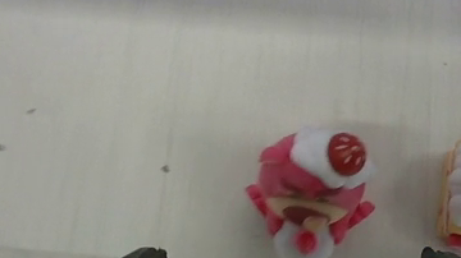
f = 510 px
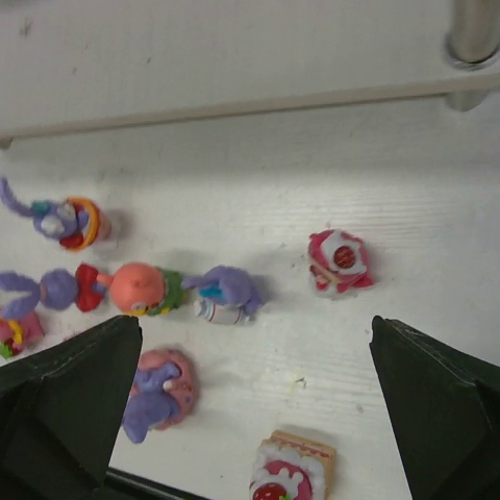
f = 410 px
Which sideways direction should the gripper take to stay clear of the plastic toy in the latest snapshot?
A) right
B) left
A) right
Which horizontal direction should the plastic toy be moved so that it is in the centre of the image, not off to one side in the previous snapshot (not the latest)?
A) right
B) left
B) left
